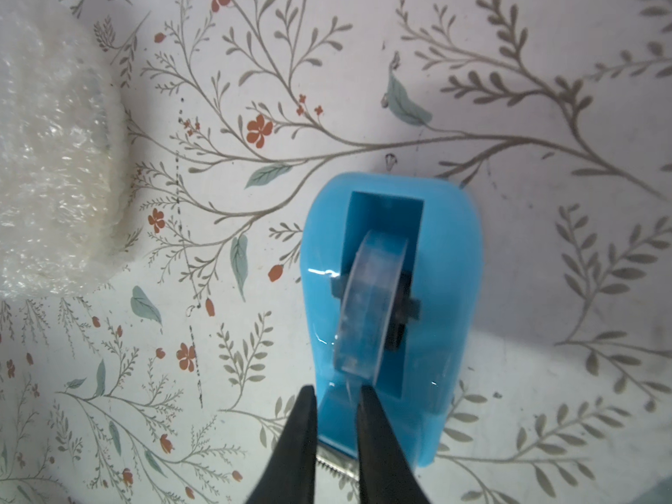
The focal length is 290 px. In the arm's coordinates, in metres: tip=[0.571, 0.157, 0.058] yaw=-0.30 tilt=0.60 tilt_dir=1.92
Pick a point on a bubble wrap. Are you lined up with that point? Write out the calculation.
Bubble wrap: at (27, 140)
Spot straight below the gripper: (345, 395)
Error right in the image ≈ -0.176 m
Error up in the image ≈ 0.099 m
Image right, in the arm's axes = (cos(yaw), sin(yaw)) = (cos(-0.30), sin(-0.30)) = (0.955, -0.296)
Image up, in the arm's axes = (-sin(yaw), cos(yaw)) = (0.296, 0.955)
Move = error right × image right + error up × image up = -0.176 × (0.955, -0.296) + 0.099 × (0.296, 0.955) = (-0.139, 0.147) m
New position = tip + move = (0.571, 0.157) + (-0.139, 0.147) = (0.432, 0.304) m
Distance to move = √((-0.139)² + 0.147²) = 0.202 m
Lined up (within 0.02 m)? 0.202 ≥ 0.02, so no
